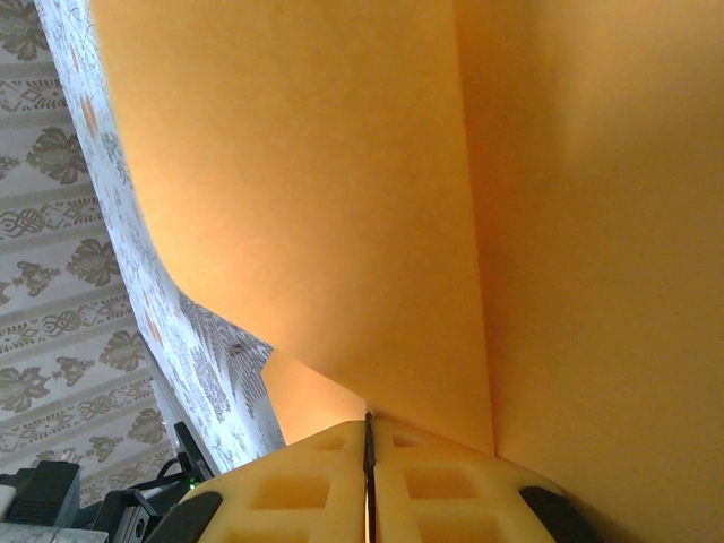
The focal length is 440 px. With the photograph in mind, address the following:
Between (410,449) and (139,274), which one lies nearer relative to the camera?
(410,449)

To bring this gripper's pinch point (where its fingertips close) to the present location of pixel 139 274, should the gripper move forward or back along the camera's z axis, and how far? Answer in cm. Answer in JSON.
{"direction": "forward", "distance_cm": 30.7}

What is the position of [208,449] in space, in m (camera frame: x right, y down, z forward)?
(-0.134, 0.153, 0.376)

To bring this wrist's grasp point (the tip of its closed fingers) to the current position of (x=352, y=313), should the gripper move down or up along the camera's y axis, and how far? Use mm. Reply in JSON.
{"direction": "up", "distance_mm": 28}

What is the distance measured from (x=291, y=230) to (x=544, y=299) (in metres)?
0.043

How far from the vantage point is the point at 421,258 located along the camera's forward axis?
0.224 feet

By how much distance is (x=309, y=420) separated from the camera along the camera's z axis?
0.120m

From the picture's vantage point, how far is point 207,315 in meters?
0.216

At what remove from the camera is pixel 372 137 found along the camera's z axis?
0.215 feet

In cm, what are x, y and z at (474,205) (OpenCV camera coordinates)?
(1.5, -0.9, 6.0)

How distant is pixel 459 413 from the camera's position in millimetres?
74

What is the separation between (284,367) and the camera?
4.73 inches

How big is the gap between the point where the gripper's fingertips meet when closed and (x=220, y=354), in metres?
0.148

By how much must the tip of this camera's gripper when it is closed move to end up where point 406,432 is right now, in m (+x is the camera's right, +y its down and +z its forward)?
(0.006, -0.006, -0.012)

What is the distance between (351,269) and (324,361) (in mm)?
21

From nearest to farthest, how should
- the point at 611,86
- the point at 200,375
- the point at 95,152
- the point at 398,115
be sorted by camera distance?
the point at 611,86 < the point at 398,115 < the point at 200,375 < the point at 95,152

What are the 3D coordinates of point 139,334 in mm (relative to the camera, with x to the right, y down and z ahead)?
(-336, 94, 654)

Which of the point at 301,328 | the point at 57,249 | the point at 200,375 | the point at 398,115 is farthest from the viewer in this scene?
the point at 57,249

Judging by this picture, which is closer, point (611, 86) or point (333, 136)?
point (611, 86)

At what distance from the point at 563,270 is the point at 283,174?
4.6 centimetres

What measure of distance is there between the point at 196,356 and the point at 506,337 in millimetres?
257

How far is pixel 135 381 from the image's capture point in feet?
2.197

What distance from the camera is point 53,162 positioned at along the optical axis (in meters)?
0.535

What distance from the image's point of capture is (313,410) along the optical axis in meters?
0.115

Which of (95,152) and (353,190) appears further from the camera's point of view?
(95,152)

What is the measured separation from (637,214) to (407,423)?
5.6 centimetres
